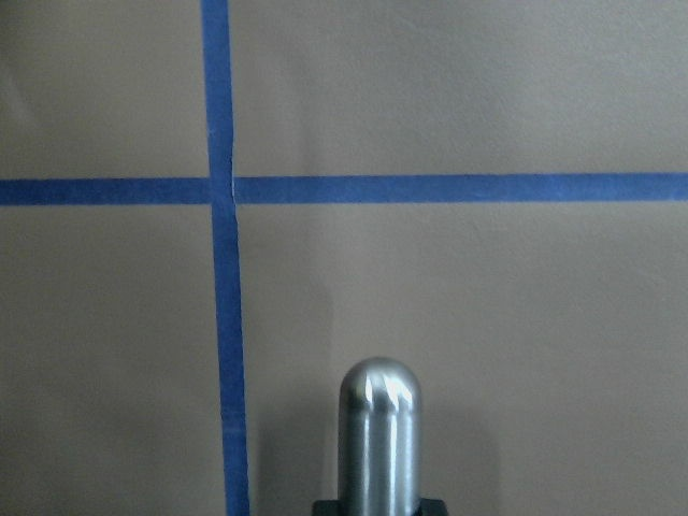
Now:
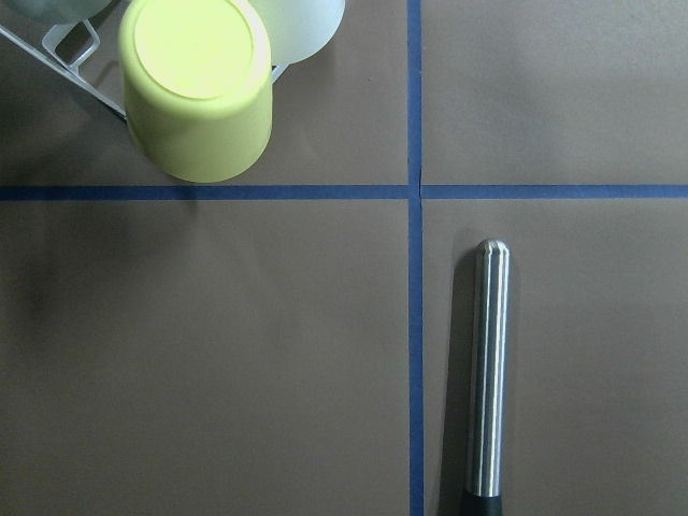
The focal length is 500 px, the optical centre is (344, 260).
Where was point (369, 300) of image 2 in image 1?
[148, 387]
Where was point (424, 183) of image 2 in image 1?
[239, 174]
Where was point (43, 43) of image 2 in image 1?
out of view
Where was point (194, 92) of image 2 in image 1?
out of view
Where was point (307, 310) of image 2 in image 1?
[44, 400]
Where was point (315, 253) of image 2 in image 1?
[48, 303]
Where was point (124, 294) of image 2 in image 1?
out of view
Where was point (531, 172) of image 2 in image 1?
[454, 150]
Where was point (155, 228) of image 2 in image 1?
out of view
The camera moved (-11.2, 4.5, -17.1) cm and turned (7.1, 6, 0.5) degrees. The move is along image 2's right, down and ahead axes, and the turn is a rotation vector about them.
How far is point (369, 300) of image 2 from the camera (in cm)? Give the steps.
In image 1: (148, 387)
Lens distortion: small
With the camera's turn undone = (148, 387) rotated by (-7.1, -6, -0.5) degrees = (76, 466)
Disparity in x = 76 − 369 = -293 px
Pixels from centre = 76 − 344 = -268 px
Depth = (focal length × move right − pixels from centre × move ahead) / disparity = (500 × (-11.2) − (-268) × (-17.1)) / (-293) = (-5600 − 4582.8) / (-293) = -10182.8 / (-293) = 34.8 cm
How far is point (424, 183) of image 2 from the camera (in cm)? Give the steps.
In image 1: (239, 174)
Lens distortion: small
With the camera's turn undone = (239, 174) rotated by (-7.1, -6, -0.5) degrees = (184, 236)
Disparity in x = 184 − 424 = -240 px
Pixels from centre = 184 − 344 = -160 px
Depth = (focal length × move right − pixels from centre × move ahead) / disparity = (500 × (-11.2) − (-160) × (-17.1)) / (-240) = (-5600 − 2736) / (-240) = -8336 / (-240) = 34.7 cm
